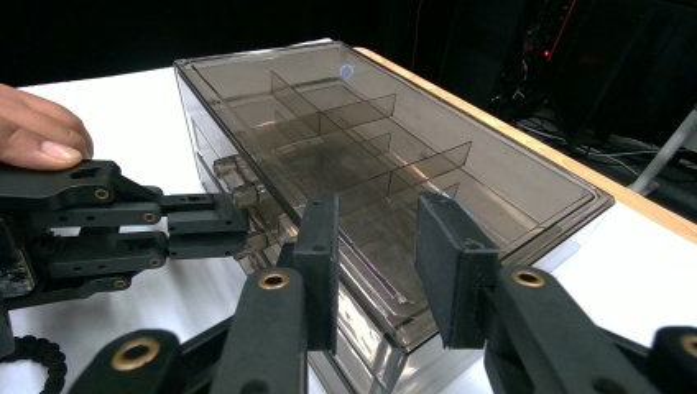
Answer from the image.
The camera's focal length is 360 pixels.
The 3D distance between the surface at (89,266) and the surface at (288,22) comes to 41.1 in.
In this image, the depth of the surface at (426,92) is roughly 9.4 in.
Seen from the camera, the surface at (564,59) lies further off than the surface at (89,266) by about 62.6 in.
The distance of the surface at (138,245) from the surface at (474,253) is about 7.1 in.
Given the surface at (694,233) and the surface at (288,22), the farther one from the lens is the surface at (288,22).
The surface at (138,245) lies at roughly 7.4 in from the camera.
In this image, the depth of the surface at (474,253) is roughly 2.8 in.
